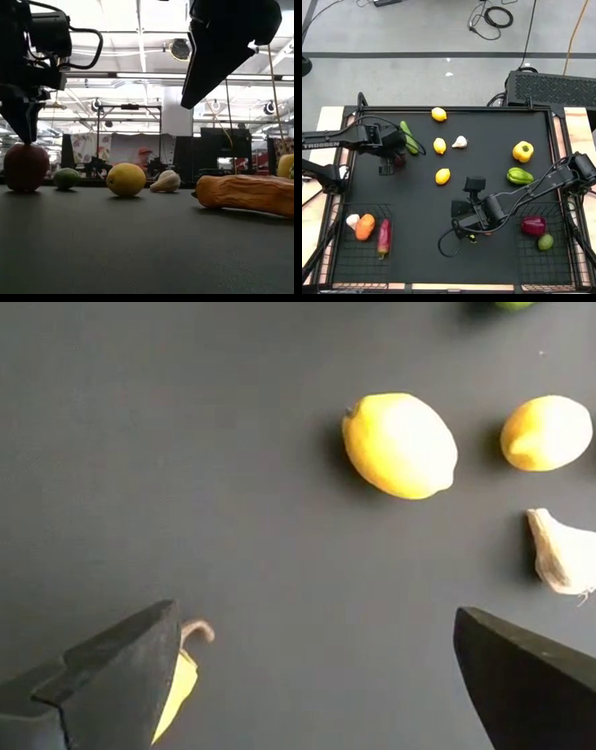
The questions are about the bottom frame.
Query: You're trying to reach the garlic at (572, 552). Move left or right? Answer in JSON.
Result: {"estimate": "right"}
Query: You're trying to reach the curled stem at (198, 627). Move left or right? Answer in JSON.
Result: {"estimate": "left"}
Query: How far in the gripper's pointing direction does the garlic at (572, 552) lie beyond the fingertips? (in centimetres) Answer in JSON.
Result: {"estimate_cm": 18.4}
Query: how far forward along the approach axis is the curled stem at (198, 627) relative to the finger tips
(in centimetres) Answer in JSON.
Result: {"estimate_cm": 8.7}
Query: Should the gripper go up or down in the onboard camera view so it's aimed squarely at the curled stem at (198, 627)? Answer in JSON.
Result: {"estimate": "down"}
